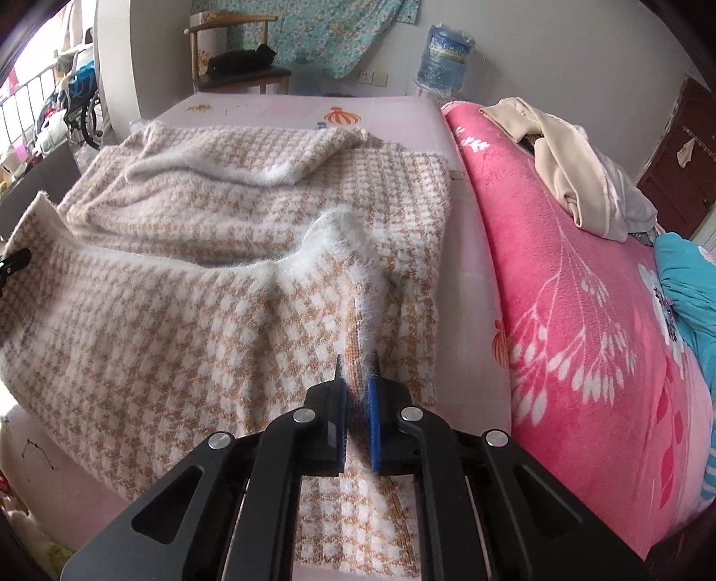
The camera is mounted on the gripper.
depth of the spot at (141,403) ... 112 mm.
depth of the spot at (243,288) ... 155 mm.
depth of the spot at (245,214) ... 195 mm.
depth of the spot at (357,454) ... 101 mm.
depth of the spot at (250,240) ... 164 mm.
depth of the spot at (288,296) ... 144 mm.
